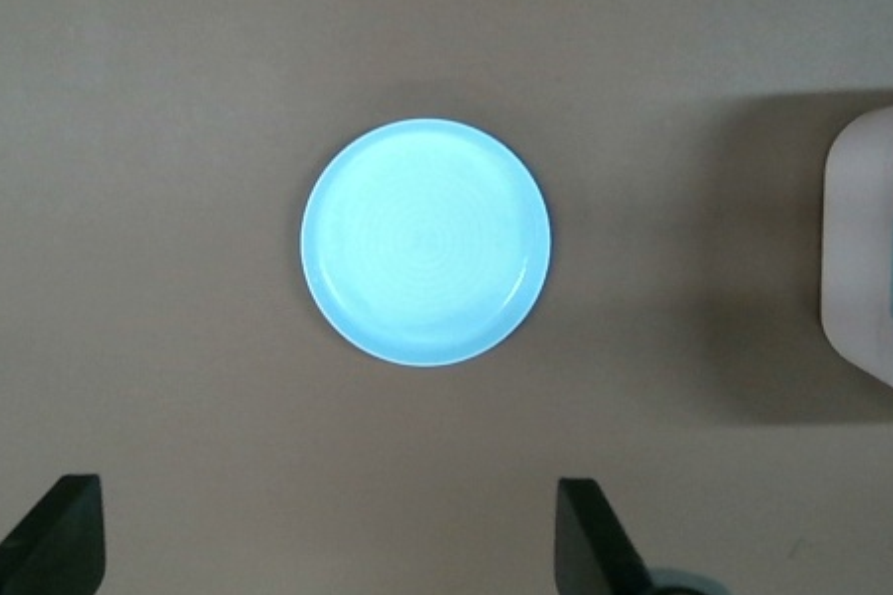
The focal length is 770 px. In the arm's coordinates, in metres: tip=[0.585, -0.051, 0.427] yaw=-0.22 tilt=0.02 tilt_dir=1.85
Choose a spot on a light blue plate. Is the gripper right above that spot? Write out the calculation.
Light blue plate: pixel (425, 233)
Where the gripper would land: (371, 274)
Offset right in the image ≈ 0.041 m
Offset up in the image ≈ 0.031 m
Image right, in the arm's axes = (cos(yaw), sin(yaw)) = (cos(-0.22), sin(-0.22)) = (0.976, -0.218)
Image up, in the arm's axes = (-sin(yaw), cos(yaw)) = (0.218, 0.976)
Move = offset right × image right + offset up × image up = 0.041 × (0.976, -0.218) + 0.031 × (0.218, 0.976) = (0.047, 0.021) m
New position = tip + move = (0.585, -0.051) + (0.047, 0.021) = (0.632, -0.030) m
Distance to move = √(0.047² + 0.021²) = 0.051 m
Lined up (within 0.02 m)? 0.051 ≥ 0.02, so no
